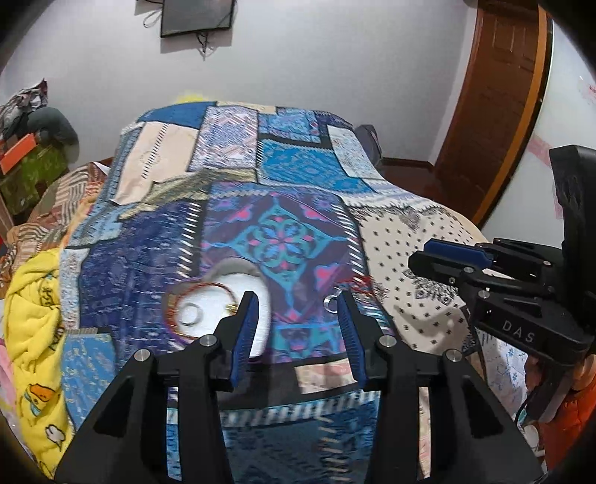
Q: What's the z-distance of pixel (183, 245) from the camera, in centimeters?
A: Pixel (183, 245) sits about 24.3 cm away.
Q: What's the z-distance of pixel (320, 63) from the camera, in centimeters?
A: Pixel (320, 63) sits about 111.5 cm away.
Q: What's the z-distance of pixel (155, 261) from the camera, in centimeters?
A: Pixel (155, 261) sits about 22.1 cm away.
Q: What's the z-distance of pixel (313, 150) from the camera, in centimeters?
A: Pixel (313, 150) sits about 62.7 cm away.
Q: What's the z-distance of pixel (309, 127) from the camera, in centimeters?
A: Pixel (309, 127) sits about 67.1 cm away.
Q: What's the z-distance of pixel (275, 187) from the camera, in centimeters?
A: Pixel (275, 187) sits about 35.0 cm away.
